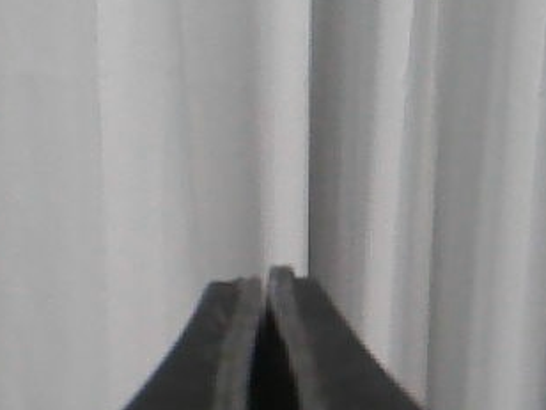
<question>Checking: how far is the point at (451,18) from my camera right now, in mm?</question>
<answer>~657 millimetres.</answer>
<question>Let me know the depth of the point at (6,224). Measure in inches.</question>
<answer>~24 inches.</answer>
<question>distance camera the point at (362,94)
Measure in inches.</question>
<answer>~25 inches.</answer>
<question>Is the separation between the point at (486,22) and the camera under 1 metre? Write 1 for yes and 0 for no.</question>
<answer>1</answer>
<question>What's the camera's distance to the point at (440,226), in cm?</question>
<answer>~69 centimetres.</answer>
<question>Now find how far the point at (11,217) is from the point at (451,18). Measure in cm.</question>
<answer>~36 centimetres.</answer>
